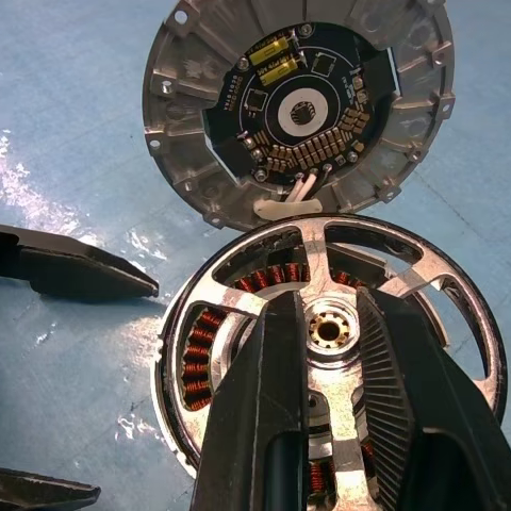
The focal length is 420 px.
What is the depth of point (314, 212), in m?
0.145
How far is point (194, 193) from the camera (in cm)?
13.2
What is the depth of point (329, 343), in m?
0.099
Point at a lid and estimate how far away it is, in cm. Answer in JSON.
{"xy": [296, 106], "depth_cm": 12.4}
